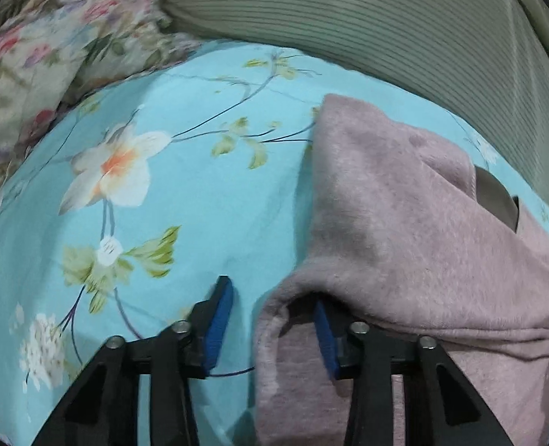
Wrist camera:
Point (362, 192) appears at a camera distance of 4.8 inches.
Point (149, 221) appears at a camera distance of 5.4 inches.
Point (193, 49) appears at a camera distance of 10.7 inches.
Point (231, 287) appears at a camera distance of 4.7 inches.
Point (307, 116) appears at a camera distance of 8.0 inches.
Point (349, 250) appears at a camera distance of 4.2 inches.
